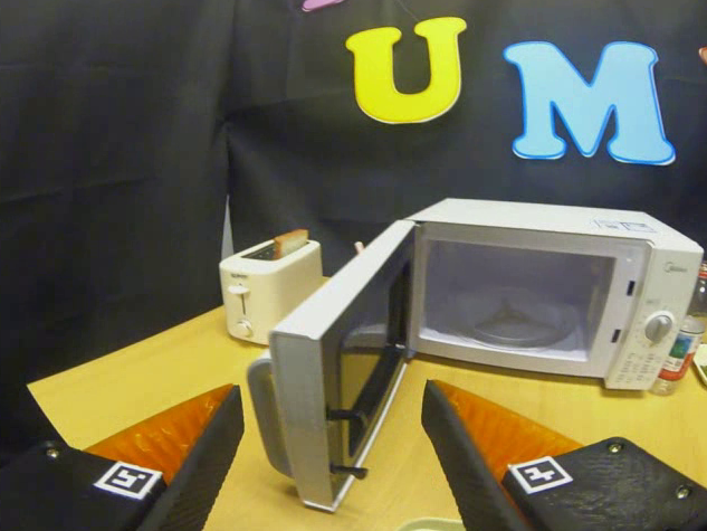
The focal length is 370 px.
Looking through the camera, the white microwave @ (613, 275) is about 376 millimetres away.
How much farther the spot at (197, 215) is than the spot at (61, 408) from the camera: 601 millimetres.
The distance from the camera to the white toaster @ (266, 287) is 578 millimetres.
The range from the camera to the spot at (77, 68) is 568 millimetres.
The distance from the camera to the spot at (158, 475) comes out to 68 millimetres.
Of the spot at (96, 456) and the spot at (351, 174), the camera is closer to the spot at (96, 456).
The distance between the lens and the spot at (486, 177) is 745 millimetres.
